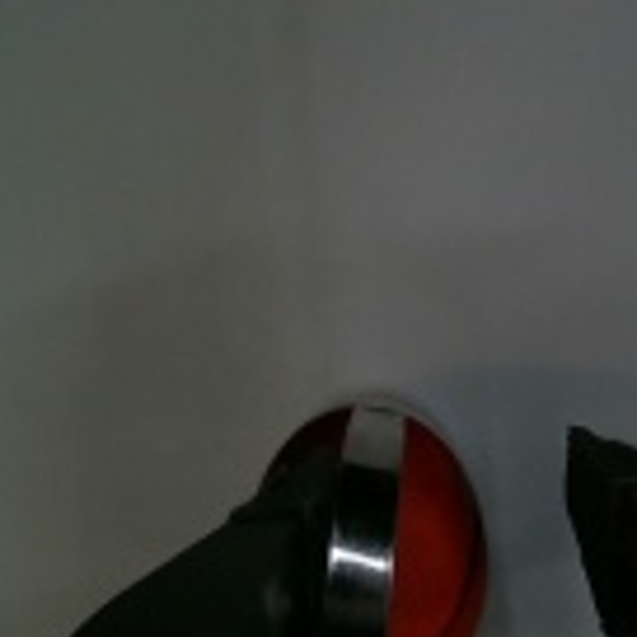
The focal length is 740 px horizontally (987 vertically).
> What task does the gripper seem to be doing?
Grasping or handling an object
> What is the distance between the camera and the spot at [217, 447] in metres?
0.191
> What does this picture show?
Dark gripper fingers are around a rounded red object with a shiny metallic strip across it, against a plain greyish surface.
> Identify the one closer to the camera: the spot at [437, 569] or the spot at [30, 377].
spot at [437, 569]
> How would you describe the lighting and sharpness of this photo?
The photo is dim and rather blurry, with a bright reflection on a shiny surface.
